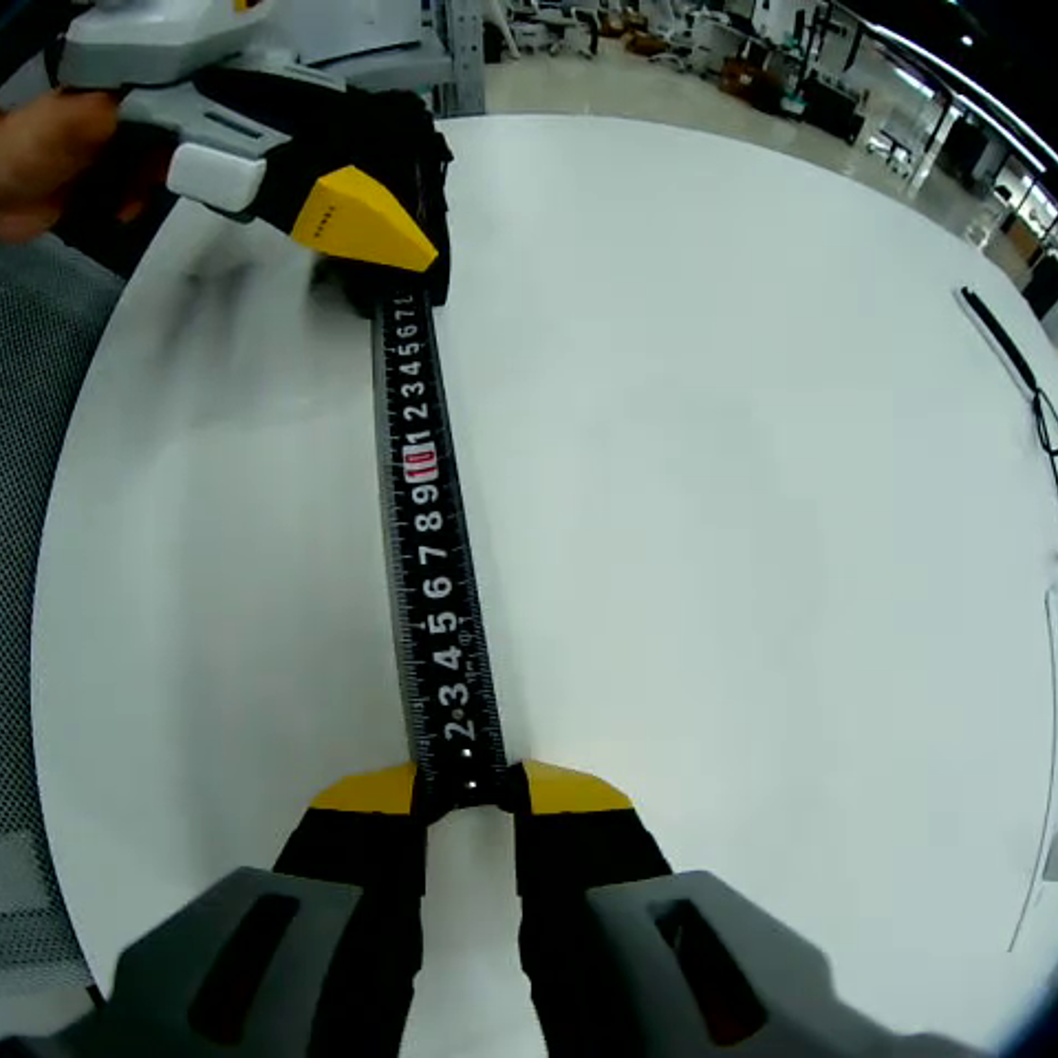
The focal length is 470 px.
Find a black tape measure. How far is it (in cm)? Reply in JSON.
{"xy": [441, 651], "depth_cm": 11.5}
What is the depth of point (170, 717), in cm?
13.5
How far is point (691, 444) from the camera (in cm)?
15.7
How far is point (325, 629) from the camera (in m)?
0.143
